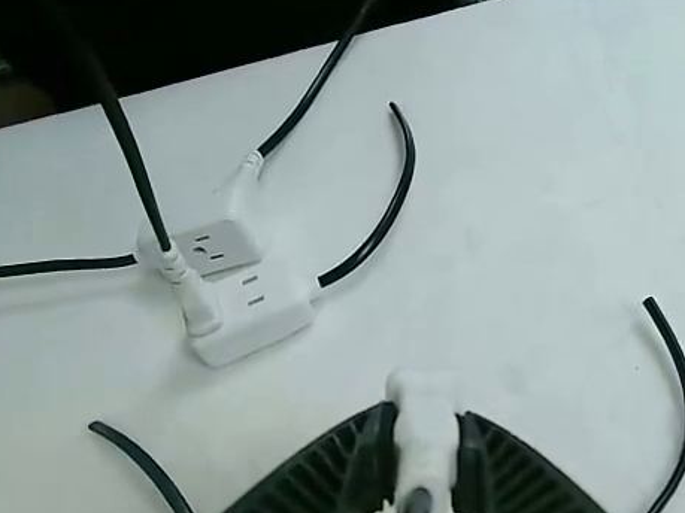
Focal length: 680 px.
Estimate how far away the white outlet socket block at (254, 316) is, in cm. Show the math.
True size ≈ 3.2 cm
Opposite edges: (236, 273), (267, 345)
Size in pixels = √((267 − 236)² + (345 − 273)²) = 78 px
Depth = focal length × true size ÷ size in pixels = 680 × 3.2 ÷ 78 = 27.9 cm
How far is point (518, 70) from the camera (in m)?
0.342
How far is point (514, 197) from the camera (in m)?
0.299
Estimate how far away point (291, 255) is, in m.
0.309
